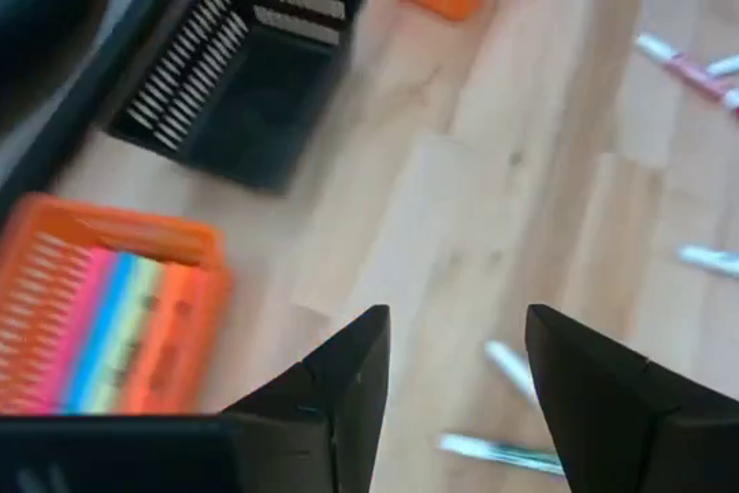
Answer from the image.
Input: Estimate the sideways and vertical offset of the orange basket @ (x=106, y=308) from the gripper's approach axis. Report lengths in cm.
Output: 19.8 cm to the left, 6.6 cm down
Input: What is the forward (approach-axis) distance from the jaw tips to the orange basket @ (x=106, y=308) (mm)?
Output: 136 mm
